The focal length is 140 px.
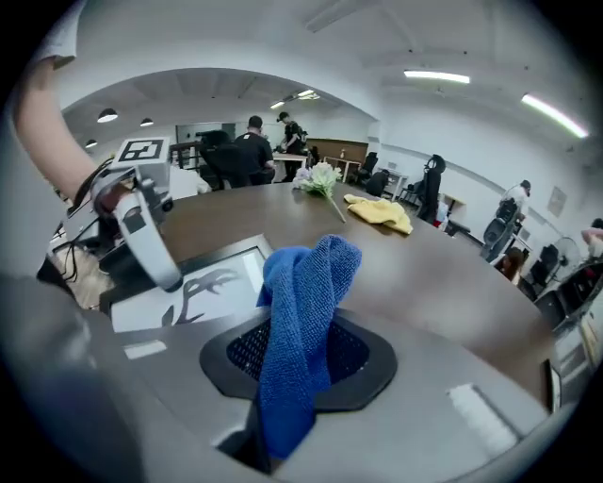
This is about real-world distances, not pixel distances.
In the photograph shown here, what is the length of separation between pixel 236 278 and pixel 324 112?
6.382 meters

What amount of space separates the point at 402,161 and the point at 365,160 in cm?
120.2

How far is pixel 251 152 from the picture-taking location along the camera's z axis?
133.9cm

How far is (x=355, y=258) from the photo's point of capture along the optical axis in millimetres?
94

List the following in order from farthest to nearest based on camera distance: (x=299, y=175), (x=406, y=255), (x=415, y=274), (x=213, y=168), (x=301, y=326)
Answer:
(x=213, y=168) → (x=299, y=175) → (x=406, y=255) → (x=415, y=274) → (x=301, y=326)

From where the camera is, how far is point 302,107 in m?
4.734

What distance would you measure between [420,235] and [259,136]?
5.604 ft

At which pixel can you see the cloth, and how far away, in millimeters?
(304, 311), 76 millimeters

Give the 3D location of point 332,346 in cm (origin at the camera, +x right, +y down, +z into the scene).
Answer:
(1.9, 6.9, 7.6)

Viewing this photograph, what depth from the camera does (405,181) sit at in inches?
128.46

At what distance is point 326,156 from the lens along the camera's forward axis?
16.449 feet

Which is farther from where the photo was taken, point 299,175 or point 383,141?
point 383,141

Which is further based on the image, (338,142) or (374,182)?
(338,142)

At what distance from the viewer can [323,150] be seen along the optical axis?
197.41 inches

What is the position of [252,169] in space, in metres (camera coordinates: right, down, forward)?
(-0.542, -0.738, 1.416)

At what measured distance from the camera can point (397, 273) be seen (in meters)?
0.206

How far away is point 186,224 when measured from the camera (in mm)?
262

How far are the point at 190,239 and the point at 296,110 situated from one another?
726.7 centimetres
